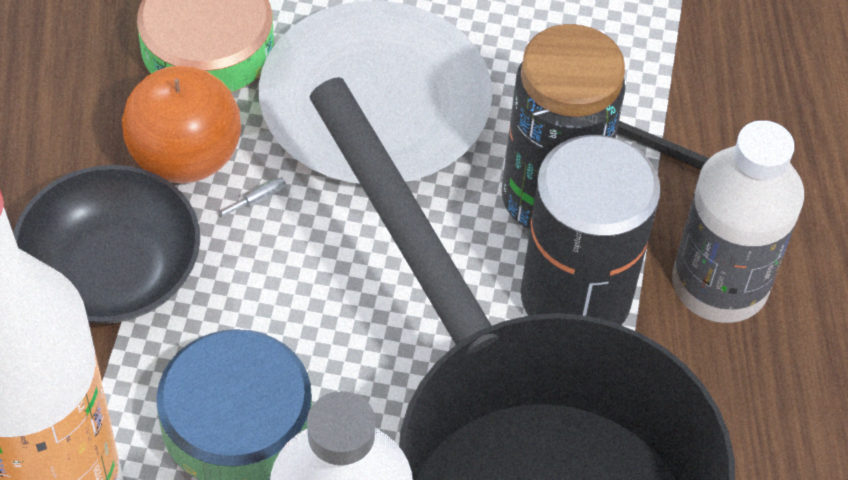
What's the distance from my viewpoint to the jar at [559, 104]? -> around 99.5cm
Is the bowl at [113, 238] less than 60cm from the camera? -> no
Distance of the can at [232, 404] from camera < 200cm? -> yes
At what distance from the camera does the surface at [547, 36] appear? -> around 101.5cm
